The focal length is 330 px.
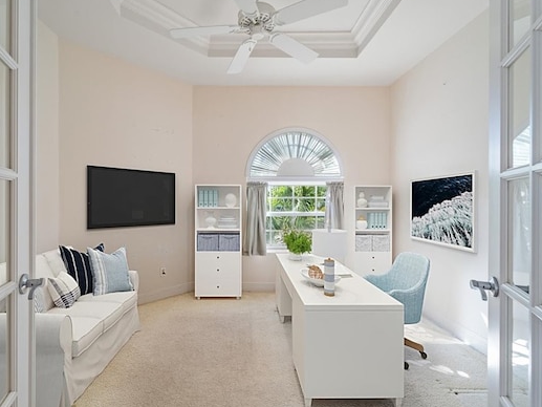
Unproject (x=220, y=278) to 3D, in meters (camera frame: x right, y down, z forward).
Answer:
(-0.70, 1.04, 4.52)

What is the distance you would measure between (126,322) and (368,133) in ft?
13.4

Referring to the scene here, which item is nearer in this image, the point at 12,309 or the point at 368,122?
the point at 12,309

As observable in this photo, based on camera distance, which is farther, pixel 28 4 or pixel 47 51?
pixel 47 51

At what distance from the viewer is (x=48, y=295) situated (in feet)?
8.49

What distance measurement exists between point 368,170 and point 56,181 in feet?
13.4

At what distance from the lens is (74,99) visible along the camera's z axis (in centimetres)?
353

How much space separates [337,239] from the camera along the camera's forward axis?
3.19 meters

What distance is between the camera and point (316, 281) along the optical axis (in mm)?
2472

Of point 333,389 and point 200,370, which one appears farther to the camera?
point 200,370

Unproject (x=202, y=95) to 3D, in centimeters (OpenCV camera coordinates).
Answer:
(-102, -159, 486)

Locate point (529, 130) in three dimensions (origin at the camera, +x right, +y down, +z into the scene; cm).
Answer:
(71, -20, 97)

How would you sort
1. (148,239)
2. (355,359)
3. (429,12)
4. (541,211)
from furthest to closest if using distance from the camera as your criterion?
1. (148,239)
2. (429,12)
3. (355,359)
4. (541,211)

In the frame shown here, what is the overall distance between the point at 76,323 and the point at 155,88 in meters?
3.17

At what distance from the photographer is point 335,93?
501 cm

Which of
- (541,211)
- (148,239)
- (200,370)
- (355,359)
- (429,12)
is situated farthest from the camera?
(148,239)

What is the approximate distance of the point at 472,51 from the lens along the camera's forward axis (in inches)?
126

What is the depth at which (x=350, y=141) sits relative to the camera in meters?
5.03

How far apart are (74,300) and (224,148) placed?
9.55 feet

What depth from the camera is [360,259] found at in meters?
4.81

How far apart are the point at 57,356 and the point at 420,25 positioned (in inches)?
160

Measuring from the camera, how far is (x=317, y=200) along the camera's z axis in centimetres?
518

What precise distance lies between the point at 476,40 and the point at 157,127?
364 centimetres
